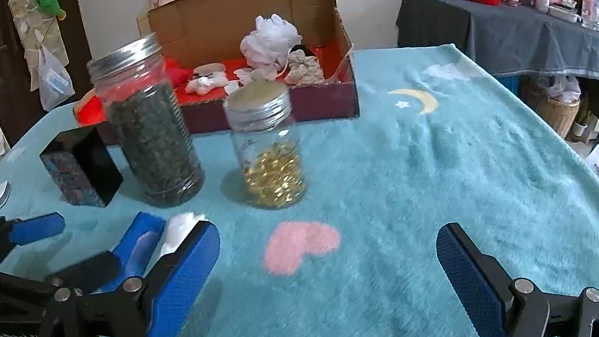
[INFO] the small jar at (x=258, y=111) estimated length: 8.7 cm
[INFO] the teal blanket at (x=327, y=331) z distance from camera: 11.9 cm
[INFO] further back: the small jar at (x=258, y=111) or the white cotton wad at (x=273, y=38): The white cotton wad
